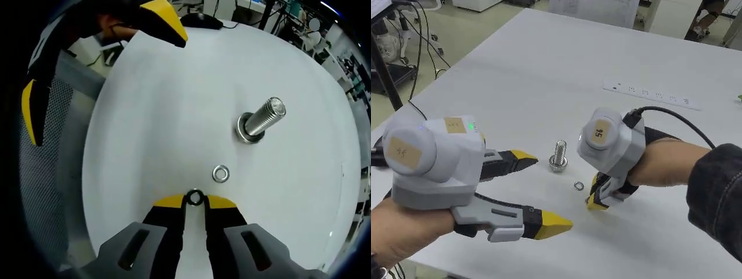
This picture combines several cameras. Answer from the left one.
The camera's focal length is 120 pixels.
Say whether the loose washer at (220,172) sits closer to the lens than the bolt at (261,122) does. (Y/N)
N
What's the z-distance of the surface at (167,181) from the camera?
~0.127 metres
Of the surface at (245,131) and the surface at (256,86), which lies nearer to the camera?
the surface at (245,131)
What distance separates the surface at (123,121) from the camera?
~0.145 metres
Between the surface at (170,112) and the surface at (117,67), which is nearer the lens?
the surface at (170,112)
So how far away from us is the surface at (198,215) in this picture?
~0.118 metres
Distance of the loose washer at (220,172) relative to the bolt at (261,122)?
~0.067 metres
